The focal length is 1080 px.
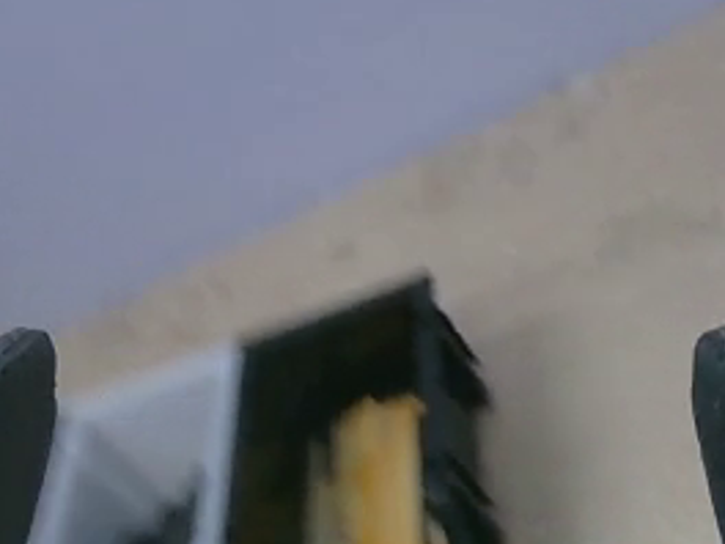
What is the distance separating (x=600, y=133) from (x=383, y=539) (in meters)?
0.307

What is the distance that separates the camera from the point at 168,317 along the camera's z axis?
0.793m

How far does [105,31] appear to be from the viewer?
71.0 centimetres

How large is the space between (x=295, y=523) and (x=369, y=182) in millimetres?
287

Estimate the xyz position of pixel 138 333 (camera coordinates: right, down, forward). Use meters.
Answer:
(-0.164, 0.045, 0.798)

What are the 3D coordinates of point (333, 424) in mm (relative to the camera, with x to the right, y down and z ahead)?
(-16, 88, 628)

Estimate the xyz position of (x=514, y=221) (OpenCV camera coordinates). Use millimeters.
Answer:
(96, -32, 677)

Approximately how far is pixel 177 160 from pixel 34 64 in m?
0.121

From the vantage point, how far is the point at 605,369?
0.569m

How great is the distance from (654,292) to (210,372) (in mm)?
250

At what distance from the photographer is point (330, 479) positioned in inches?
23.61

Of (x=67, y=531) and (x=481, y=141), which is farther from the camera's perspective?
(x=481, y=141)

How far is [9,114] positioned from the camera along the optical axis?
0.743 m

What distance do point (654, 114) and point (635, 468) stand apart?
25.5 centimetres

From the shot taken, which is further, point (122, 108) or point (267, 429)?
point (122, 108)

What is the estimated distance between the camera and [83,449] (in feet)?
2.069

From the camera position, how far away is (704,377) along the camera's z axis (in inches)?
5.75

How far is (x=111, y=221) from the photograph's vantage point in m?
0.811

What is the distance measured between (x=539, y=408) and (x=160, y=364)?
0.299m

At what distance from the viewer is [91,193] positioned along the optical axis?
793 millimetres
